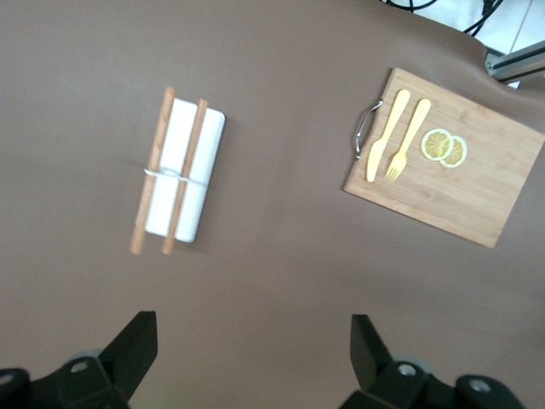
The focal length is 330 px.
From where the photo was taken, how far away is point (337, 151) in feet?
2.027

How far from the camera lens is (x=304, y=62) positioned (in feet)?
1.931

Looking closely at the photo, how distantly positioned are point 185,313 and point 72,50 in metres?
0.506

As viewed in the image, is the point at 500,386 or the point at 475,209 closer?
the point at 500,386

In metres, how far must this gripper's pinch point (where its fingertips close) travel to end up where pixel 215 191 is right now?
0.464

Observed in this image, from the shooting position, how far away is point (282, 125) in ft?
1.973

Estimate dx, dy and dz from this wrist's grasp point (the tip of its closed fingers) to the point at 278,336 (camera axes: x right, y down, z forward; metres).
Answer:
(0.016, 0.196, 0.497)

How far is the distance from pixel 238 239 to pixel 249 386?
309 millimetres

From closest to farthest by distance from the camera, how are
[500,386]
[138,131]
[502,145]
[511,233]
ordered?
[500,386] → [138,131] → [502,145] → [511,233]

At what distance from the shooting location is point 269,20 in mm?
572

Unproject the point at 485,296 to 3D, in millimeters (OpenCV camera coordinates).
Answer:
(444, 187, 690)

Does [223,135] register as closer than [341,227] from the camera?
Yes

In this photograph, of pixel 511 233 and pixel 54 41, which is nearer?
pixel 54 41

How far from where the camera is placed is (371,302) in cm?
66.9

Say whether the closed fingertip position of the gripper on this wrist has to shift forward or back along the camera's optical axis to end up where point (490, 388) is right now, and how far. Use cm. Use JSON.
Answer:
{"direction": "back", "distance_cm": 6.9}

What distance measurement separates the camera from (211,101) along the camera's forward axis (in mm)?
584

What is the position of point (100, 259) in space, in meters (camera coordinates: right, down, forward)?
(-0.324, 0.095, 0.607)

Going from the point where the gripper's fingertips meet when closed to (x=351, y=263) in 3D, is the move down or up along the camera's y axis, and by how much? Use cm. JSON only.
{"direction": "down", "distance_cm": 4.8}

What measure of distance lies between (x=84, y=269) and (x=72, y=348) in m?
0.161

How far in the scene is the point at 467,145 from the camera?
62.4cm

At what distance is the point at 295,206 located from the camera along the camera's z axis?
626mm

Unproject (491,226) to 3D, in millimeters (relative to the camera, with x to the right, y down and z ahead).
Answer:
(436, 36, 659)

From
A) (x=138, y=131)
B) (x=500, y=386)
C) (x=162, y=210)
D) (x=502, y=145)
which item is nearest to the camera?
(x=500, y=386)

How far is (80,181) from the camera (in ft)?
1.914

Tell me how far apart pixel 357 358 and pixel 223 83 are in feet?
1.772

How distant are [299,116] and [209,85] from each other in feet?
0.550

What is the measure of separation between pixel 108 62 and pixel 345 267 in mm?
568
